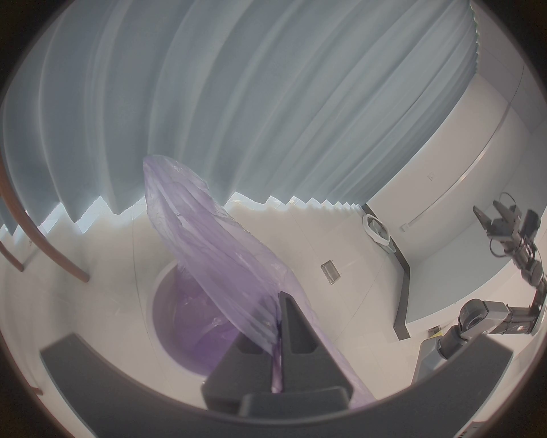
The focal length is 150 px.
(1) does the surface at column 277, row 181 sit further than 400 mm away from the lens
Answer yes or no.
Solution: yes
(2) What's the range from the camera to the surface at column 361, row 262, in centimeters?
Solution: 99.2 cm
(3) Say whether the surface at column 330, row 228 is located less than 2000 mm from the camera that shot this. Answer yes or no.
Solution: yes
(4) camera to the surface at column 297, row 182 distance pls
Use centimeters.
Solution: 78.9 cm
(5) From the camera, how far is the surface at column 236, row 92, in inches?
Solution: 13.7 in
